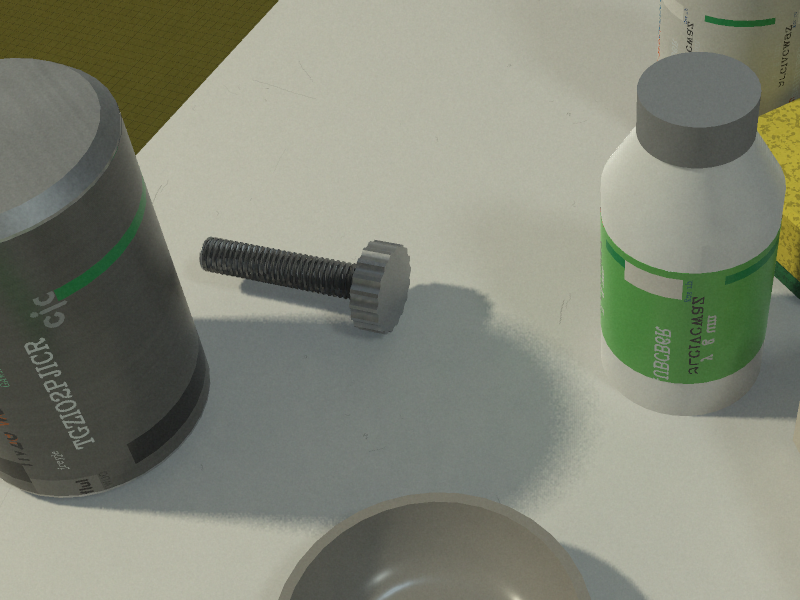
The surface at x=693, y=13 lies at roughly 15.8 inches from the camera.
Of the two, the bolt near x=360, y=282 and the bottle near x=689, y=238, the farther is the bolt.
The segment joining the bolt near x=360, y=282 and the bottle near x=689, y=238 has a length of 4.3 inches.
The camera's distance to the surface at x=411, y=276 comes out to 16.7 inches.
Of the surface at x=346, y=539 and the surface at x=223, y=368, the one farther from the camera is the surface at x=223, y=368.
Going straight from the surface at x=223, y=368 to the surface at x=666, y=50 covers 7.1 inches.
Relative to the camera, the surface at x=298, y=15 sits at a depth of 21.1 inches.
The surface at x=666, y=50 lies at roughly 16.7 inches from the camera.
